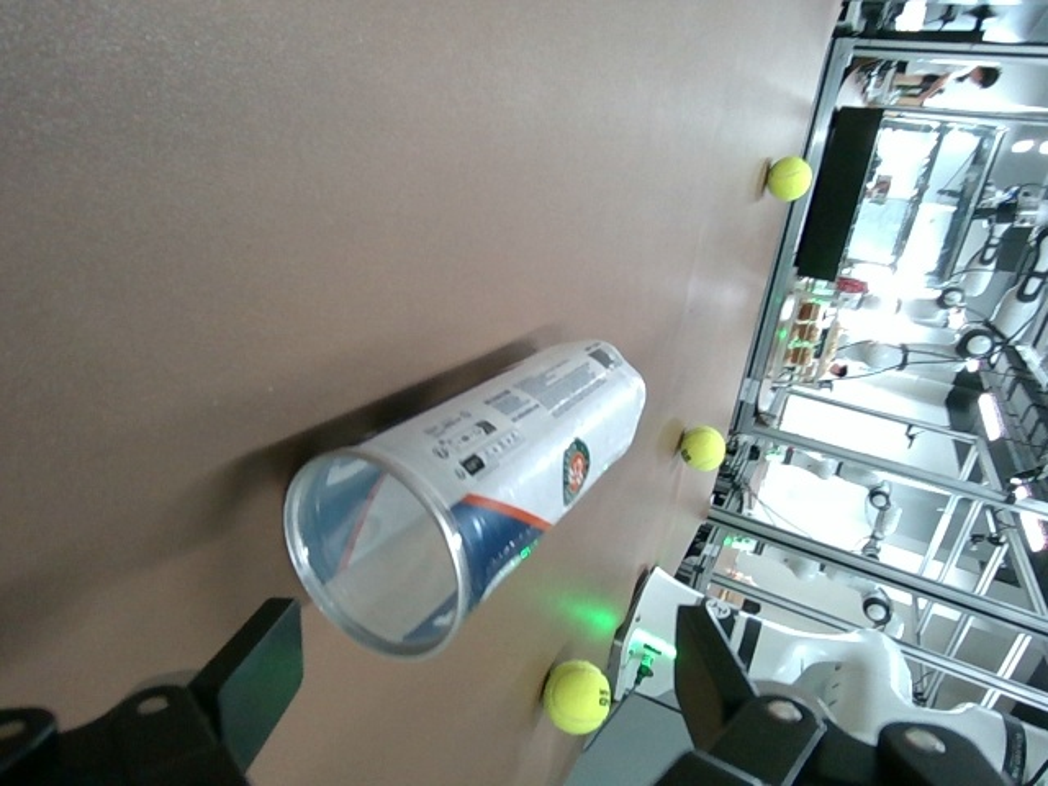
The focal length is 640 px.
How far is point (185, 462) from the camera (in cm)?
18.1
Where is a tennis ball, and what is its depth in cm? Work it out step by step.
Position in the image: (577, 695)
Edges: (544, 697), (609, 697)
Size in the image = 609 - 544 = 65 px
True size ~ 6.4 cm
Depth = focal length * true size / size in the image = 640 * 6.4 / 65 = 63.0 cm
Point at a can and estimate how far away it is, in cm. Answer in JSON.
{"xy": [410, 523], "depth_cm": 22.2}
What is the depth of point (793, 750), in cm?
9.5
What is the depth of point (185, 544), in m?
0.189
